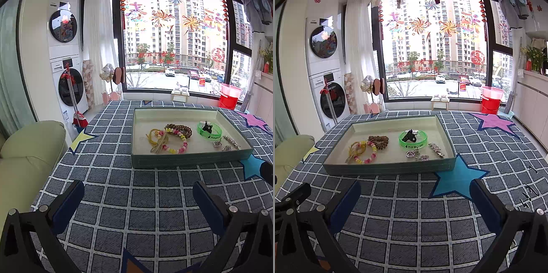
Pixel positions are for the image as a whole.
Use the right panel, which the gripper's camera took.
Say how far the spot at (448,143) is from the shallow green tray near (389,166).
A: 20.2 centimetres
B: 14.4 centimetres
B: 14.4 centimetres
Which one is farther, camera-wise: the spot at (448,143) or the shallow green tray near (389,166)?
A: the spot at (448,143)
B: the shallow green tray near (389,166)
A: the spot at (448,143)
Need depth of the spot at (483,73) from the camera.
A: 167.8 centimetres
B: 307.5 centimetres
A: 167.8 centimetres
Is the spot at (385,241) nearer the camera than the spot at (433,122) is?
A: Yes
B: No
A: Yes
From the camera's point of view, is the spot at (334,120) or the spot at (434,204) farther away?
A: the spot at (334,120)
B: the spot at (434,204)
A: the spot at (334,120)
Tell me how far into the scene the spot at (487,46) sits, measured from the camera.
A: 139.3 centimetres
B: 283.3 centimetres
A: 139.3 centimetres
